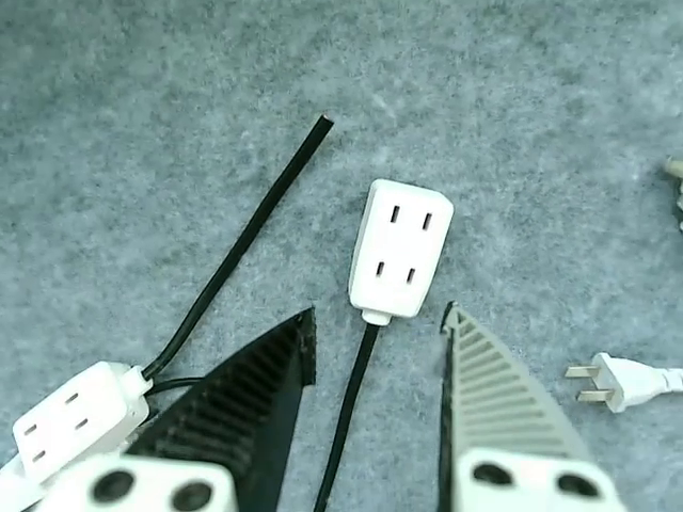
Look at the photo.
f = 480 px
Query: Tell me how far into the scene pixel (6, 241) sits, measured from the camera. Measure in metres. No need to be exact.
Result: 0.19 m or so.
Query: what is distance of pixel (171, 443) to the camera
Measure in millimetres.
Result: Approximately 82 mm.
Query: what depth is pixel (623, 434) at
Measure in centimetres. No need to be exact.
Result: Around 22 cm.
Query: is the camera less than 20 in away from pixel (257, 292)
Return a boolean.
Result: True
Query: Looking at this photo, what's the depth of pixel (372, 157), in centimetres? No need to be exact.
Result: The depth is 18 cm.
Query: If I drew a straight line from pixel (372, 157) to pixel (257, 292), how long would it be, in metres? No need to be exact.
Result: Around 0.07 m, point to point.
